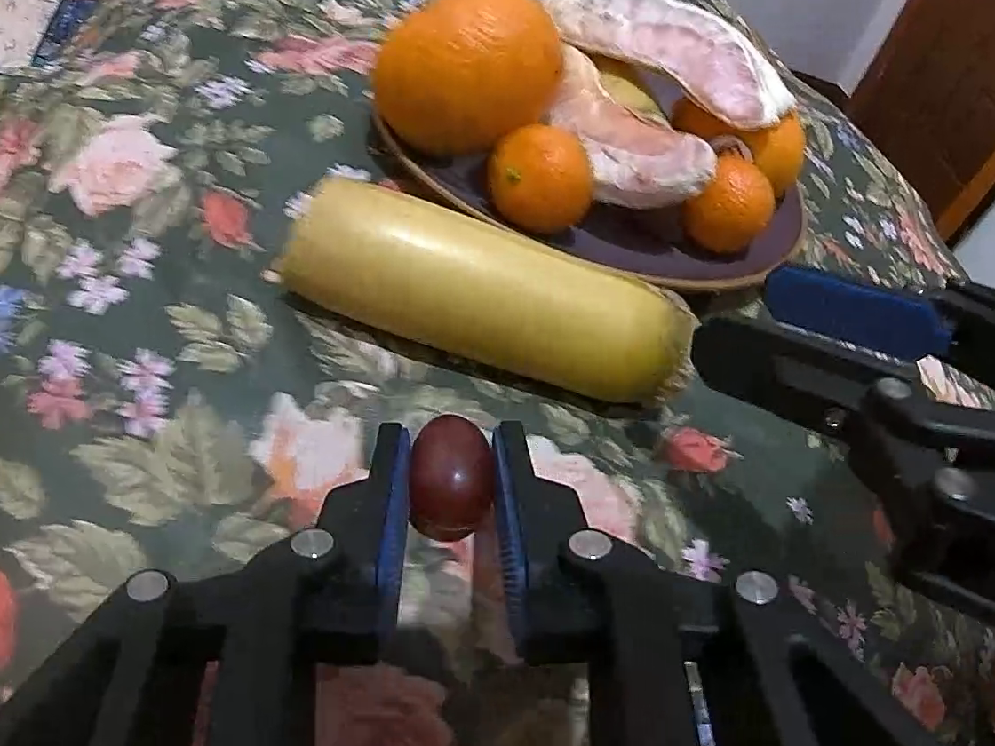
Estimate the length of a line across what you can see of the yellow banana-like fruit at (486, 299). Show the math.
Real size ≈ 3.5 cm
Edge pixels: (467, 357), (510, 231)
Size in the image = √((510 - 467)² + (357 - 231)²) = 133 px
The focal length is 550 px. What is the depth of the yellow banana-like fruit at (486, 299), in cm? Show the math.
Distance from the camera = focal length · real size / size in the image = 550 · 3.5 / 133 = 14.5 cm
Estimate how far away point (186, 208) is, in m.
0.15
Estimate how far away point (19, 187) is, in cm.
14.1
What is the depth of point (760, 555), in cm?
12.1
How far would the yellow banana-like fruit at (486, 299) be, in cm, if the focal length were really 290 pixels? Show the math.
Distance from the camera = focal length · real size / size in the image = 290 · 3.5 / 133 = 7.6 cm
